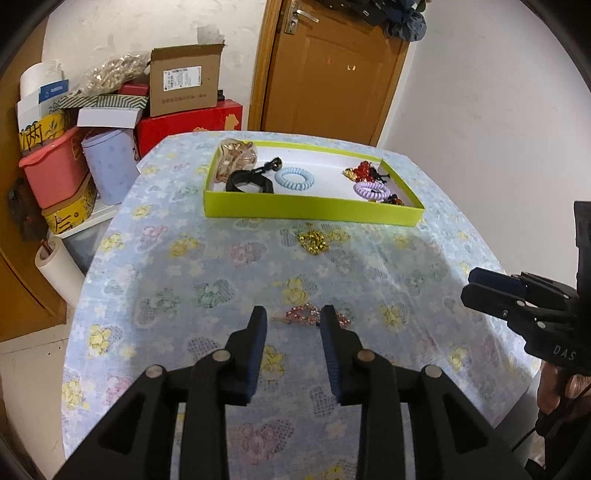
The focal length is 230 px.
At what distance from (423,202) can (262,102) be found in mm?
856

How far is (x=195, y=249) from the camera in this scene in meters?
0.200

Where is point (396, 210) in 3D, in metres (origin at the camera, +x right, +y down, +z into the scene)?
(0.131, -0.053, 0.259)

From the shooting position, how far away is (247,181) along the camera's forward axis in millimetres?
273

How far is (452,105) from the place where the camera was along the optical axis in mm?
838

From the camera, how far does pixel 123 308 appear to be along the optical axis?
0.473 feet

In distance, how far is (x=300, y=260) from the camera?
212 mm

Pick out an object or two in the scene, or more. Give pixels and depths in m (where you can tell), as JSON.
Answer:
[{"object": "gold bead chain", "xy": [313, 240]}, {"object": "floral tabletop", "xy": [406, 280], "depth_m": 0.217}, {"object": "pink rhinestone hair clip", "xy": [308, 314], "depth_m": 0.173}, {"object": "pale-blue flower-printed tabletop", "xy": [177, 266], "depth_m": 0.183}]

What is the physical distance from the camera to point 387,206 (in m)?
0.253

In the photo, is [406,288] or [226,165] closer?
[406,288]

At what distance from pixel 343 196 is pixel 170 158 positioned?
28.4cm

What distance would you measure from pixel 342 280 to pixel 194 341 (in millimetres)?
137

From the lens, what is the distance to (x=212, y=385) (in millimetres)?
61

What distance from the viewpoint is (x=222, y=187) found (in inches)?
10.44

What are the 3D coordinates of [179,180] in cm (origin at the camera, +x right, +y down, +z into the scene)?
(-15.4, -9.9, 27.2)

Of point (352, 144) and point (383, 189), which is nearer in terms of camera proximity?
point (383, 189)

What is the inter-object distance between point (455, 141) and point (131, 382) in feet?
4.918

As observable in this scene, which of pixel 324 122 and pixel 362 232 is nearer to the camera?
pixel 362 232
